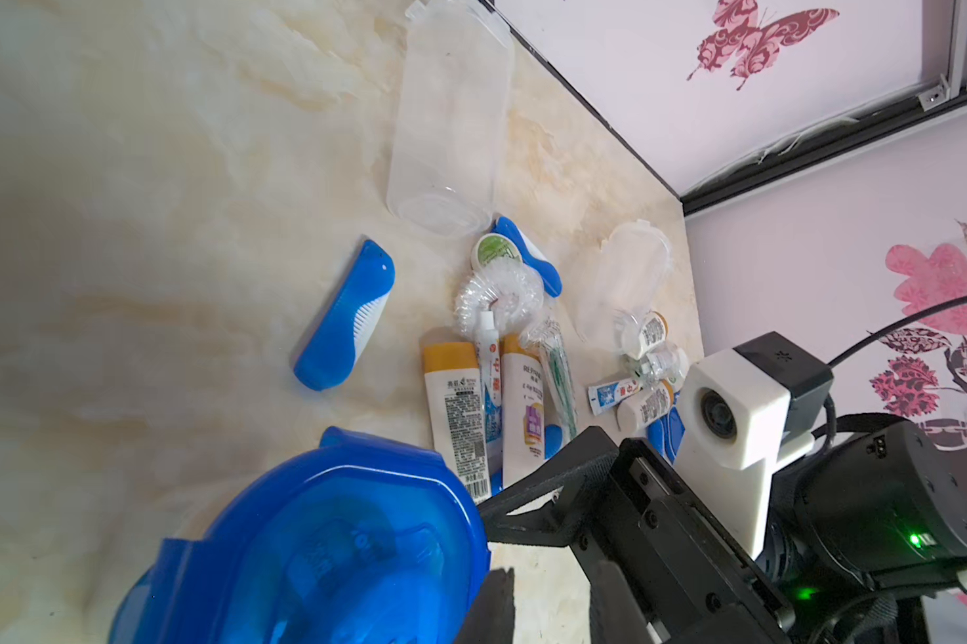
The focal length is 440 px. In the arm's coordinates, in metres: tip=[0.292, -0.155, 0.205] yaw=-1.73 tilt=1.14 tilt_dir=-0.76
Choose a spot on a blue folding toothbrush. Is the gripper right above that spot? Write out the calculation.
Blue folding toothbrush: at (343, 317)
Spot straight below the gripper: (420, 580)
Offset right in the picture ~ 0.025 m (as if seen from straight overhead; perspective puts the point's pixel left of the landing spot)
Offset up in the picture ~ 0.124 m
Picture right, in the arm's axes = (cos(yaw), sin(yaw)) = (cos(-1.73), sin(-1.73)) = (-0.159, -0.987)
Picture up, in the arm's axes = (-sin(yaw), cos(yaw)) = (0.987, -0.159)
Move = offset right * picture right + offset up * picture up = 0.025 * (-0.159, -0.987) + 0.124 * (0.987, -0.159) = (0.118, -0.044) m
Target = tip + move = (0.292, -0.155) + (0.118, -0.044) = (0.410, -0.199) m
Distance to move = sqrt(0.118**2 + (-0.044)**2) = 0.126 m
Lined up (within 0.02 m)? 0.126 >= 0.02, so no
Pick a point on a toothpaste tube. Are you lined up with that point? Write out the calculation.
Toothpaste tube: at (608, 396)
Spot straight below the gripper: (420, 580)
Offset right in the picture ~ 0.324 m
Offset up in the picture ~ 0.141 m
Picture right, in the arm's axes = (cos(yaw), sin(yaw)) = (cos(-1.73), sin(-1.73)) = (-0.159, -0.987)
Picture up, in the arm's axes = (-sin(yaw), cos(yaw)) = (0.987, -0.159)
Move = offset right * picture right + offset up * picture up = 0.324 * (-0.159, -0.987) + 0.141 * (0.987, -0.159) = (0.088, -0.342) m
Target = tip + move = (0.292, -0.155) + (0.088, -0.342) = (0.380, -0.497) m
Distance to move = sqrt(0.088**2 + (-0.342)**2) = 0.353 m
Lined up (within 0.02 m)? 0.353 >= 0.02, so no
